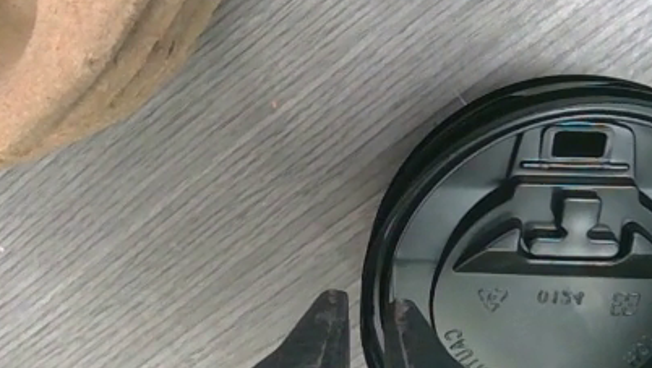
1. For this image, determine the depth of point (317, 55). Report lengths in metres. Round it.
0.17 m.
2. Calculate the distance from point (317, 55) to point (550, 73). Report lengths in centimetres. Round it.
6 cm.
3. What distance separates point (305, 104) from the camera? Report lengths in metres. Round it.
0.17 m.
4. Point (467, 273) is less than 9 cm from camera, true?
No.
